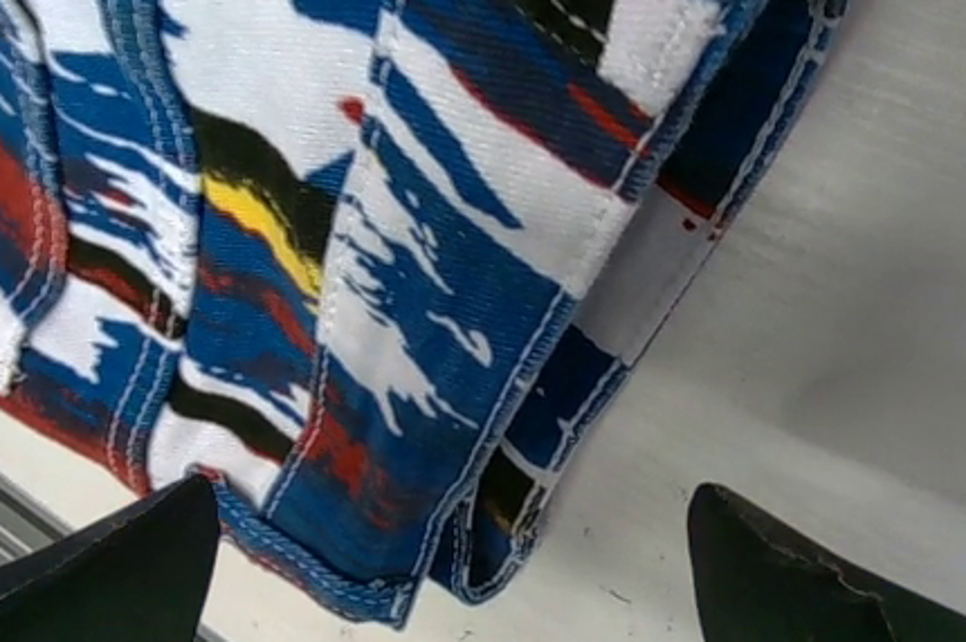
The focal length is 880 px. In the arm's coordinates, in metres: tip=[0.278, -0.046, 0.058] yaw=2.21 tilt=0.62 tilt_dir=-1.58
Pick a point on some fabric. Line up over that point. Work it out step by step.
Fabric: pixel (299, 178)
Where the gripper would land: (447, 481)
Error right in the picture ≈ -0.026 m
Error up in the picture ≈ 0.048 m
Picture right, in the arm's axes = (cos(yaw), sin(yaw)) = (cos(2.21), sin(2.21)) = (-0.597, 0.803)
Picture up, in the arm's axes = (-sin(yaw), cos(yaw)) = (-0.803, -0.597)
Move = error right · picture right + error up · picture up = -0.026 · (-0.597, 0.803) + 0.048 · (-0.803, -0.597) = (-0.023, -0.050) m
Goal = tip + move = (0.278, -0.046) + (-0.023, -0.050) = (0.255, -0.096) m
Distance to move = √((-0.023)² + (-0.050)²) = 0.055 m
Lined up before moving (within 0.02 m)? 0.055 ≥ 0.02, so no
